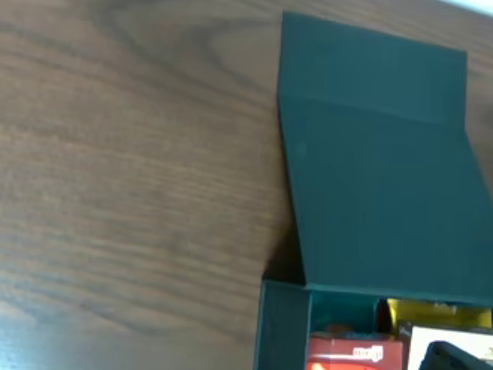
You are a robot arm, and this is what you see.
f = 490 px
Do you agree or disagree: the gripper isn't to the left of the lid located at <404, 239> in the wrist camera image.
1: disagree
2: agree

1

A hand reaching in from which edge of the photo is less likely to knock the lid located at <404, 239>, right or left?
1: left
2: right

1

